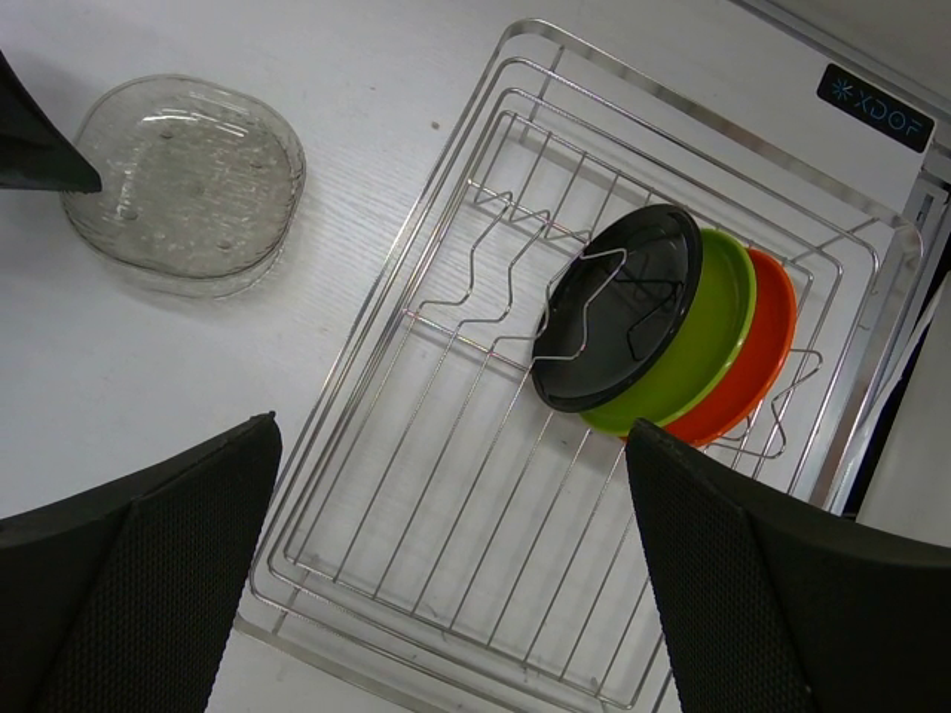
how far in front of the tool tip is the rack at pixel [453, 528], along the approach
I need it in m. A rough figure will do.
approximately 0.10m
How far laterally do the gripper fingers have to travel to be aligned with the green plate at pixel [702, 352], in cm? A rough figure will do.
14cm right
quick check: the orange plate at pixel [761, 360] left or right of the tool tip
right
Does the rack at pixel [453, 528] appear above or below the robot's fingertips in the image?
below
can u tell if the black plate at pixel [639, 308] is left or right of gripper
right
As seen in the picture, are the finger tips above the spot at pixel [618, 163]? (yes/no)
no
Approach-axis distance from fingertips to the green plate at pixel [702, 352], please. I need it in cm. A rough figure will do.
approximately 14cm
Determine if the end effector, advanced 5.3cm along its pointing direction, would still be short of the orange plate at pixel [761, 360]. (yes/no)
yes
